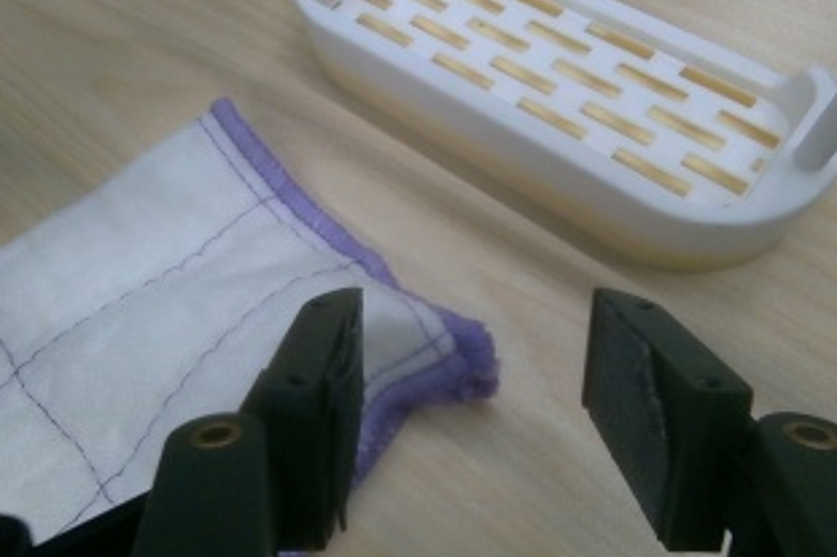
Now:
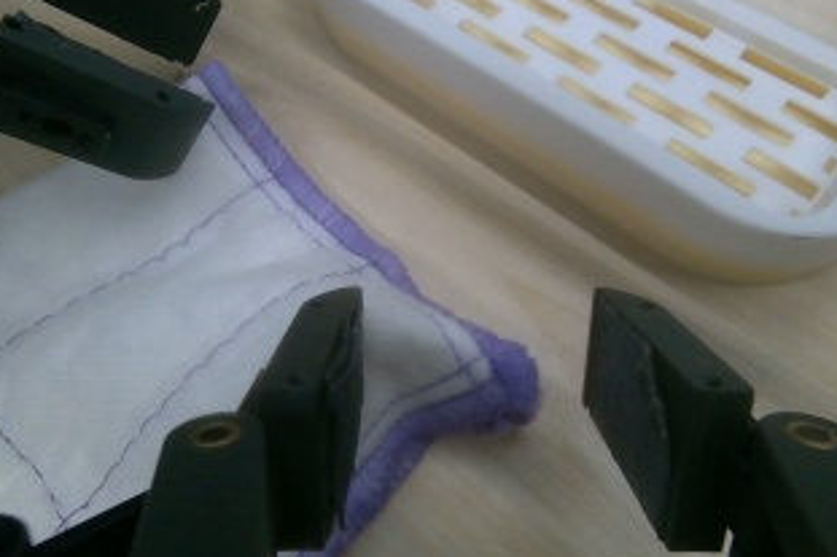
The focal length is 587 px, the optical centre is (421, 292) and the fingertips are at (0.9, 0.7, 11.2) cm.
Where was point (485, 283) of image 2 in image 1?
[459, 277]
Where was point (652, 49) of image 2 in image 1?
[602, 71]
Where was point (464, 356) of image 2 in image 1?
[431, 332]
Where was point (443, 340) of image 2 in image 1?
[413, 319]
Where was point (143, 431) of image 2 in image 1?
[166, 408]
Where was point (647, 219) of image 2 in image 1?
[598, 218]
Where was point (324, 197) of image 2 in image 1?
[319, 210]
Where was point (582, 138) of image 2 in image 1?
[537, 150]
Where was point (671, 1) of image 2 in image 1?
[619, 29]
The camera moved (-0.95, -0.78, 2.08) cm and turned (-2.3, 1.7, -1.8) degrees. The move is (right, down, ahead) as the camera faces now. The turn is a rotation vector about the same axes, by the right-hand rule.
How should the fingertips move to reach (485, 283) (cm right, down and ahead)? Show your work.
Match in image 1: (459, 277)
Lens distortion: small
With the camera's turn undone = (459, 277) rotated by (2.3, -1.7, 1.8) degrees = (442, 254)
Shift in x = 442 - 485 = -43 px
Pixels from centre = 442 - 421 = 21 px
Depth = (focal length · move right - pixels from centre · move ahead) / shift = (587 · (-0.95) - 21 · 2.08) / (-43) = (-557.65 - 43.68) / (-43) = -601.33 / (-43) = 14.0 cm
Right of the camera = (x - centre x) · depth / focal length = (485 - 421) · 14.0 / 587 = 1.5 cm
Down from the camera = (y - centre y) · depth / focal length = (283 - 292) · 14.0 / 587 = -0.2 cm
Offset = (right, down, depth) - fingertips = (1.5, -0.2, 14.0) - (0.9, 0.7, 11.2) = (0.6, -0.9, 2.8) cm
Between the fingers? no
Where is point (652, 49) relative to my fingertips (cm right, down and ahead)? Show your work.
Match in image 1: (602, 71)
Lens distortion: small
With the camera's turn undone = (602, 71) rotated by (2.3, -1.7, 1.8) degrees = (593, 51)
Shift in x = 593 - 652 = -59 px
Pixels from centre = 593 - 421 = 172 px
Depth = (focal length · move right - pixels from centre · move ahead) / shift = (587 · (-0.95) - 172 · 2.08) / (-59) = (-557.65 - 357.76) / (-59) = -915.41 / (-59) = 15.5 cm
Right of the camera = (x - centre x) · depth / focal length = (652 - 421) · 15.5 / 587 = 6.1 cm
Down from the camera = (y - centre y) · depth / focal length = (49 - 292) · 15.5 / 587 = -6.4 cm
Offset = (right, down, depth) - fingertips = (6.1, -6.4, 15.5) - (0.9, 0.7, 11.2) = (5.2, -7.1, 4.3) cm
Between the fingers? no
